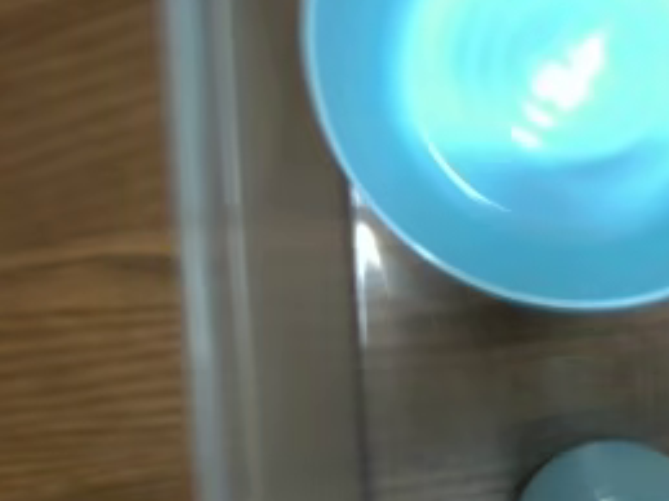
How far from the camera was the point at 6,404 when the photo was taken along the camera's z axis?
27.1cm

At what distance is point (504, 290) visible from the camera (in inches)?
6.92

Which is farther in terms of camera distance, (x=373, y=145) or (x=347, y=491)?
(x=347, y=491)

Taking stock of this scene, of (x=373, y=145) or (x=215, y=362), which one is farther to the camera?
(x=215, y=362)

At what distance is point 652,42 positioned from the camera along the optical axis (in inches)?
8.47

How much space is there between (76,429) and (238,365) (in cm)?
5.2

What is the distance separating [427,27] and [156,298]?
0.112m

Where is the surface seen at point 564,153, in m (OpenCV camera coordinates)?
(0.062, -0.026, 0.220)

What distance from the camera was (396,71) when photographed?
219mm

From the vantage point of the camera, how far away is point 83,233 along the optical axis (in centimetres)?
26.4

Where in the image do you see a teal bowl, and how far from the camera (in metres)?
[574,37], 0.220 metres

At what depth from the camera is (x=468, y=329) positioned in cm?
24.3

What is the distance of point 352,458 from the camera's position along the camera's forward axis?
251 millimetres

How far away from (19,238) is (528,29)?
0.159 m

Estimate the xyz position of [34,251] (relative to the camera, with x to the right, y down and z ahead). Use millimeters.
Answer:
(-84, 1, 267)

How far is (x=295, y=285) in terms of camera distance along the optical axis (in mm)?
253

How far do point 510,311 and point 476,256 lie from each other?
5.6 cm

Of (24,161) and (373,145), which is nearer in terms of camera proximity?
(373,145)
